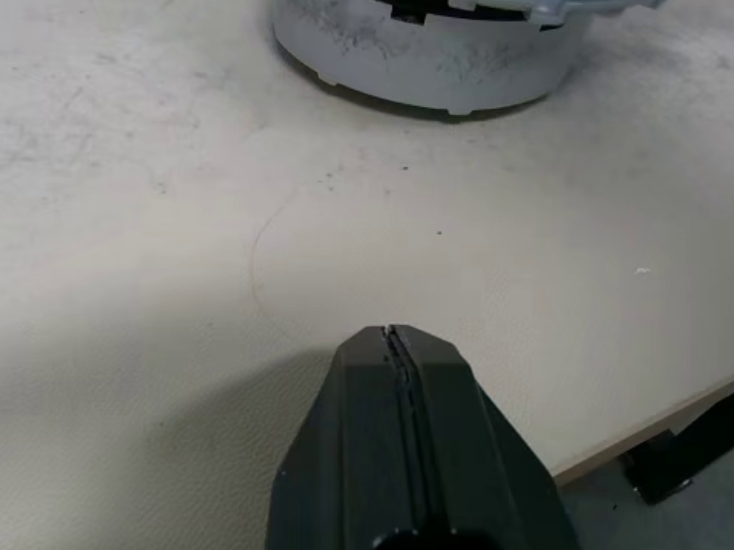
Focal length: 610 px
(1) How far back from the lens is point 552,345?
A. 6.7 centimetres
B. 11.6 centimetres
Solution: B.
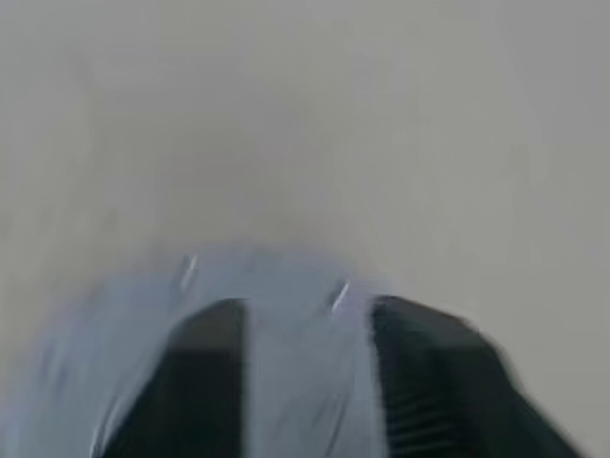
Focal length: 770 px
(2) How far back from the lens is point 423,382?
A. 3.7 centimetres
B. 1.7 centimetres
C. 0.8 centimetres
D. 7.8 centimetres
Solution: D.
